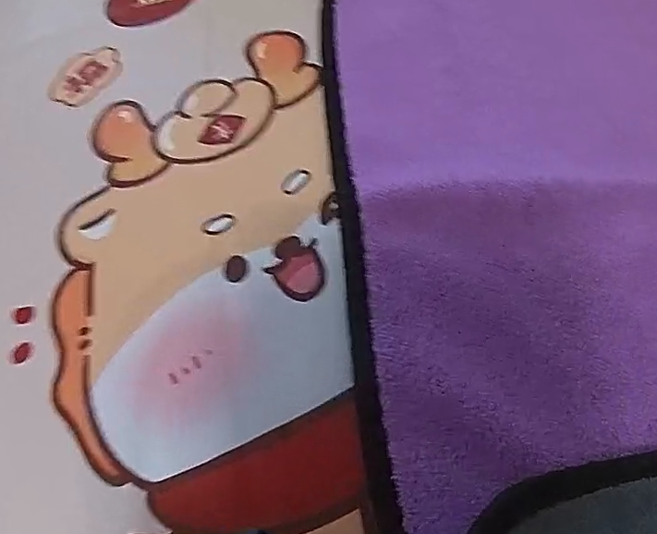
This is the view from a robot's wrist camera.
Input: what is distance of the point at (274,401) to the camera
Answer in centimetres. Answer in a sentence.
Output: The estimated depth of the point at (274,401) from the camera is 17.2 centimetres.
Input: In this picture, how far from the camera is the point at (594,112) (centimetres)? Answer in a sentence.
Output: The range from the camera to the point at (594,112) is 22.8 centimetres.
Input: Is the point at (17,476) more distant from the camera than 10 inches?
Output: no
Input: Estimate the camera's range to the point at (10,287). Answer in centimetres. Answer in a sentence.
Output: In camera coordinates, the point at (10,287) has a depth of 19.6 centimetres.
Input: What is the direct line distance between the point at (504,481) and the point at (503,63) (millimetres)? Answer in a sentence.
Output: A straight line from the point at (504,481) to the point at (503,63) would be 183 millimetres long.
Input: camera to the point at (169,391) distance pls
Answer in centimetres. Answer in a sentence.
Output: The point at (169,391) has a depth from the camera of 17.4 centimetres.
